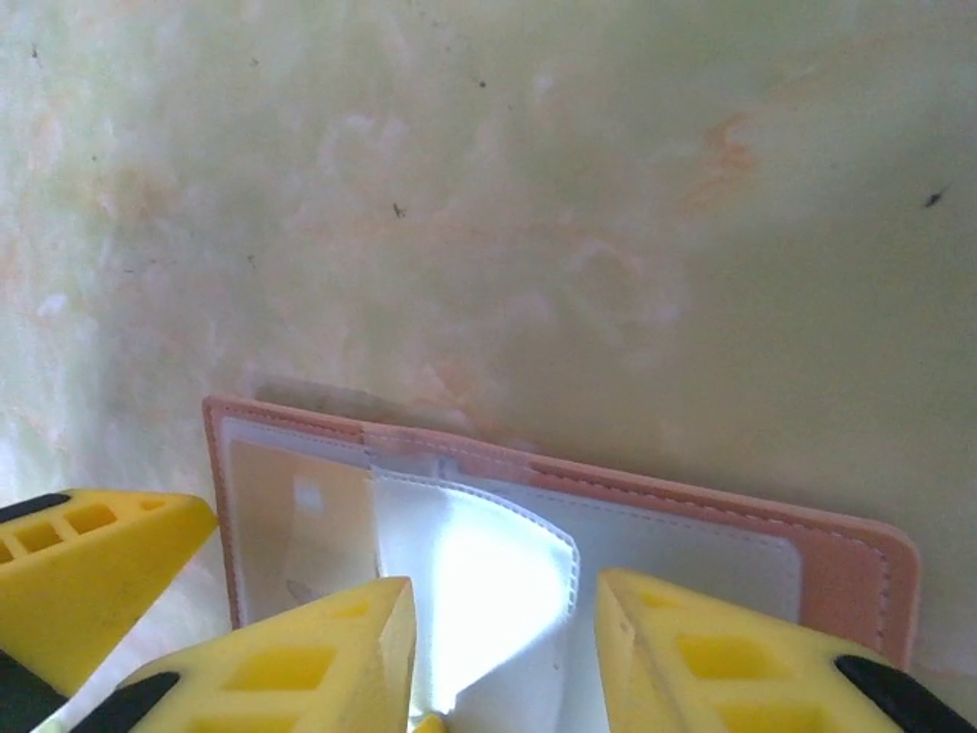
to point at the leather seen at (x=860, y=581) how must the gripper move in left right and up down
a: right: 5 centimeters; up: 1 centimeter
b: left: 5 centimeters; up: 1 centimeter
a: right: 5 centimeters; up: 1 centimeter
